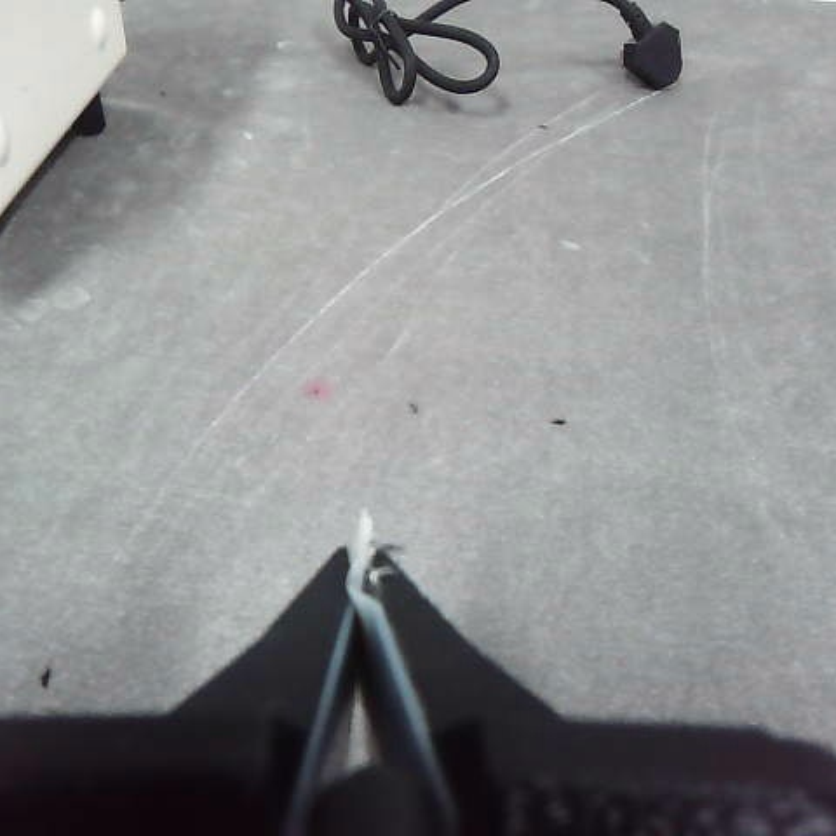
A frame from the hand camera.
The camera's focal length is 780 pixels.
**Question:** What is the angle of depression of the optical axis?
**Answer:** Roughly 45 degrees.

